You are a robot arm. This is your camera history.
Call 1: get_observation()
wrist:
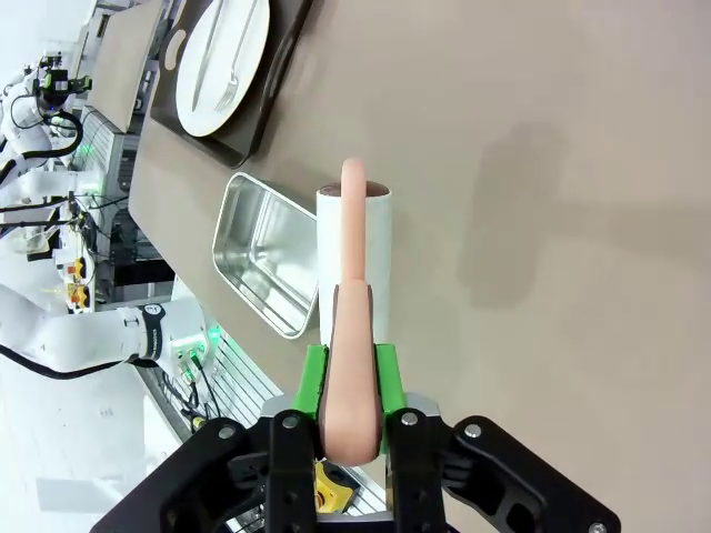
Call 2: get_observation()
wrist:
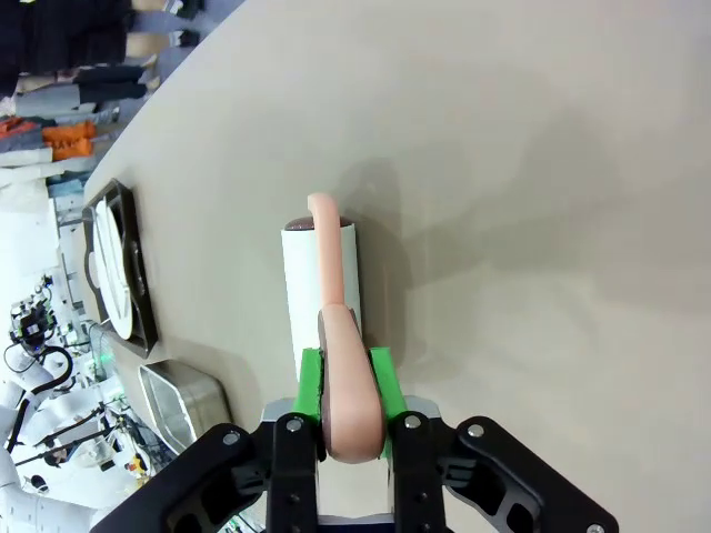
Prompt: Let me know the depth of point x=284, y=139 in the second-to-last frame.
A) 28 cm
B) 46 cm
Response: B)

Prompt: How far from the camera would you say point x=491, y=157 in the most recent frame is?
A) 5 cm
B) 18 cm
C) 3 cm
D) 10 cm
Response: B)

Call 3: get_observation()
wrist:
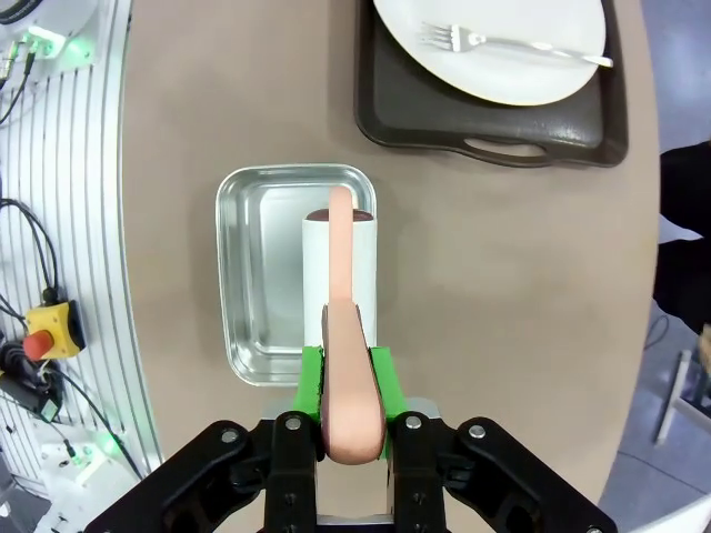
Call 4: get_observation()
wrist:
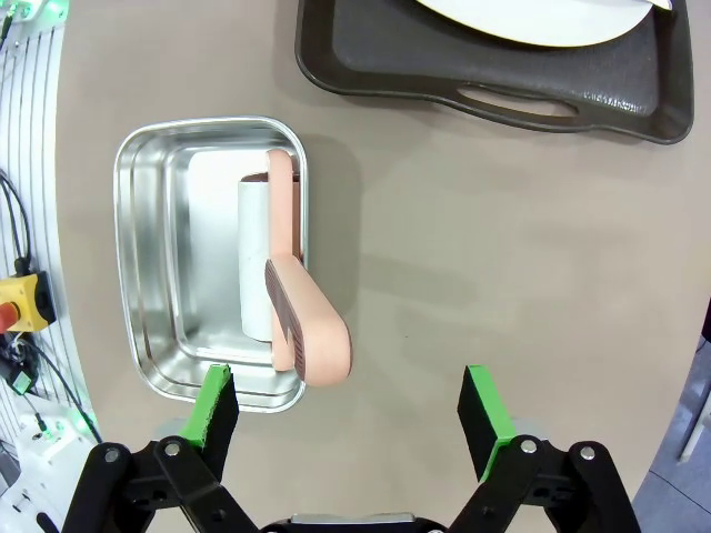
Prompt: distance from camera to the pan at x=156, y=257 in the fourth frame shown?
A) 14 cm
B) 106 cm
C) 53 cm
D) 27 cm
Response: D)

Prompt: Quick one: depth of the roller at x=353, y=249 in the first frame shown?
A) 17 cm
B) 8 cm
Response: A)

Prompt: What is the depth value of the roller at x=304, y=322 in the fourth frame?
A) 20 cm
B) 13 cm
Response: B)

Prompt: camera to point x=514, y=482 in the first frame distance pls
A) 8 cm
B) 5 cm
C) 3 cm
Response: A)

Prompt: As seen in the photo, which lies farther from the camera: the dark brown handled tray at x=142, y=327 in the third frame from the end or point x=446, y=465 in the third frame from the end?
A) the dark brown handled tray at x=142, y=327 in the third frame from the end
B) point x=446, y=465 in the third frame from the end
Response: A)

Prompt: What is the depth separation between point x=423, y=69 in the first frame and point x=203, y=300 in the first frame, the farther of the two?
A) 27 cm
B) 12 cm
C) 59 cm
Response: A)

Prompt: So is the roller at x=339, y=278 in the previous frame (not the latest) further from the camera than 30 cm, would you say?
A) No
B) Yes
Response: A)

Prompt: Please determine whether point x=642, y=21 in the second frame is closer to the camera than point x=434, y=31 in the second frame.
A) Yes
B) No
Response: A)

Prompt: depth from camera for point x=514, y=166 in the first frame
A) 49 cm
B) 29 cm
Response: B)

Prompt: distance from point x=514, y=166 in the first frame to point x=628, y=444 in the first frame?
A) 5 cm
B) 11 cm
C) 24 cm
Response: C)

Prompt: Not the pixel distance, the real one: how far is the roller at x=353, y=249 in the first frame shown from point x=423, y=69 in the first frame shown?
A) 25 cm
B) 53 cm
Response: A)

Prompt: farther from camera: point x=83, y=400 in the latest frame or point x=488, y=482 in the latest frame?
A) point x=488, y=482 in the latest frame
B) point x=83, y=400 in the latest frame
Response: B)

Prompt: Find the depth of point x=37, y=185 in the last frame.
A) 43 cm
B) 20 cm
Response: A)

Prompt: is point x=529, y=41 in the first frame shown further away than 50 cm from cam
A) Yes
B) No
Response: B)

